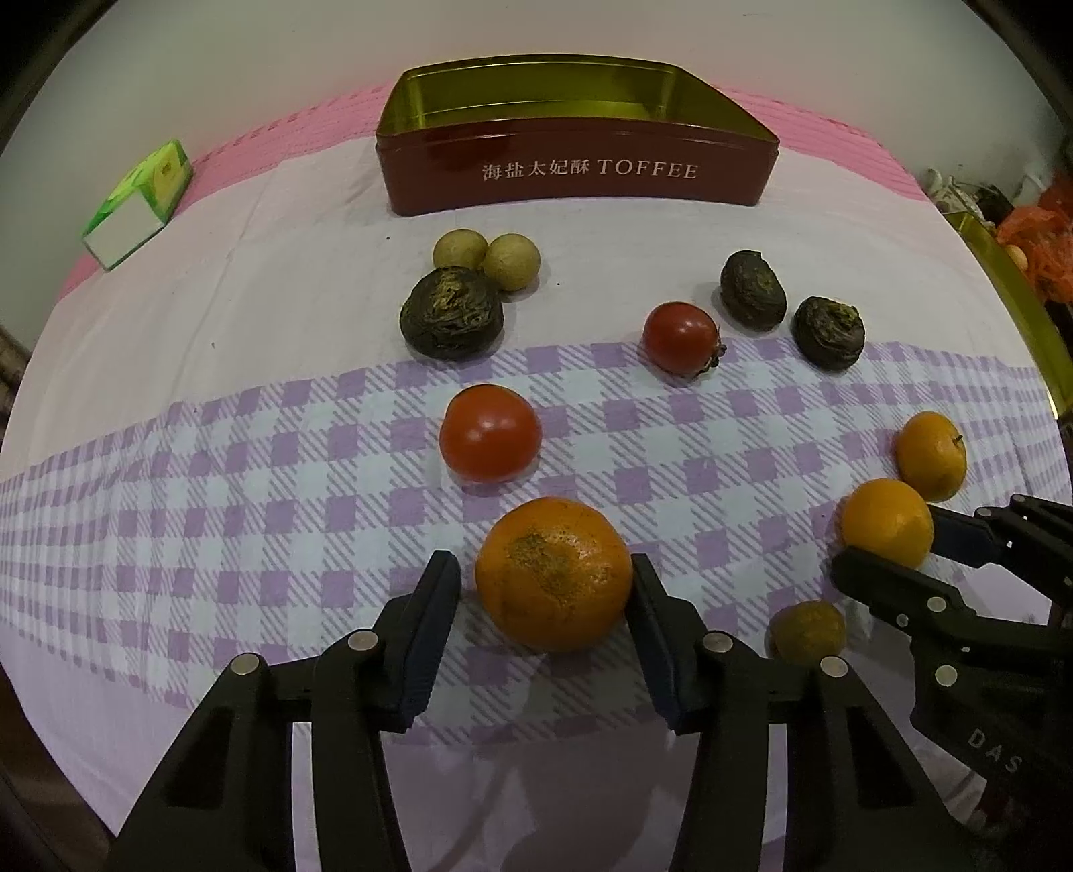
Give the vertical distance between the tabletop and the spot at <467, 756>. 0.0 centimetres
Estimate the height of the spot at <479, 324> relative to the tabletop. 1.5 centimetres
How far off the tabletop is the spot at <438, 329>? 1.8 centimetres
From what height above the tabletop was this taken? 13.0 centimetres
